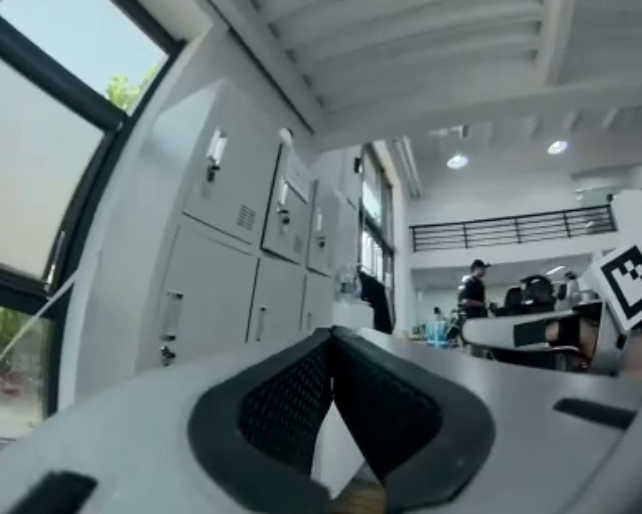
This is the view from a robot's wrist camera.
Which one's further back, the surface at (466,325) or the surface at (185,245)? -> The surface at (185,245).
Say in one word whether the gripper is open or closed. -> Closed
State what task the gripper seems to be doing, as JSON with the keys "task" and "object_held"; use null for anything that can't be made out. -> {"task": null, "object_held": null}
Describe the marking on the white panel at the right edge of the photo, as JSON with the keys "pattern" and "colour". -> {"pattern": "blocky square marker, like a fiducial tag", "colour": "black on white"}
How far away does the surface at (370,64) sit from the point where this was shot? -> 148.2 centimeters.
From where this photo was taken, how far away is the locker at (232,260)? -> 68.9 centimeters.
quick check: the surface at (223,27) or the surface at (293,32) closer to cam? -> The surface at (223,27).
